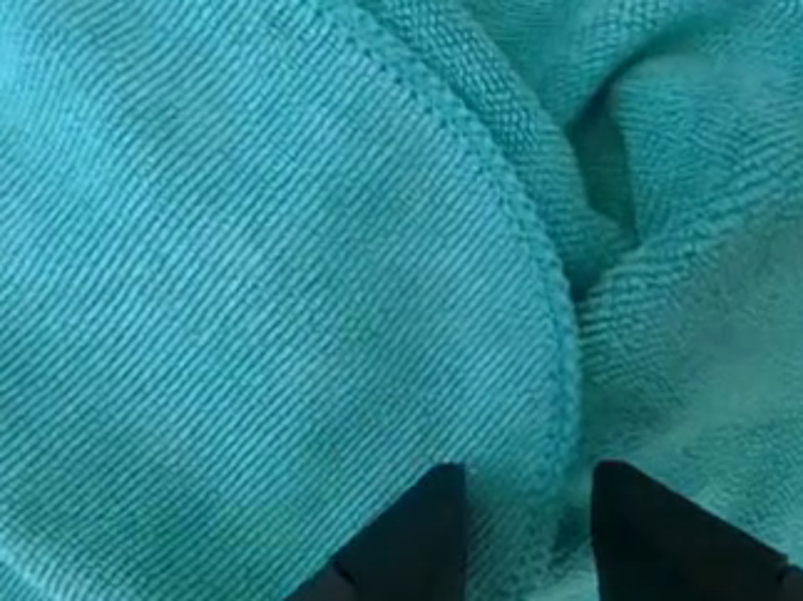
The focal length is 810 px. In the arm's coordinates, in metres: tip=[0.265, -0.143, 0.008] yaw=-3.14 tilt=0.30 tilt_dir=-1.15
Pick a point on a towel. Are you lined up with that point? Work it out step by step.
Towel: at (530, 383)
Spot straight below the gripper: (538, 505)
Gap right in the picture ≈ -0.001 m
Gap up in the picture ≈ 0.018 m
Picture right, in the arm's axes = (cos(yaw), sin(yaw)) = (cos(-3.14), sin(-3.14)) = (-1.000, -0.002)
Picture up, in the arm's axes = (-sin(yaw), cos(yaw)) = (0.002, -1.000)
Move = gap right × picture right + gap up × picture up = -0.001 × (-1.000, -0.002) + 0.018 × (0.002, -1.000) = (0.001, -0.018) m
New position = tip + move = (0.265, -0.143) + (0.001, -0.018) = (0.266, -0.161) m
Length of the move = √(0.001² + (-0.018)²) = 0.018 m
Lined up (within 0.02 m)? 0.018 < 0.02, so yes
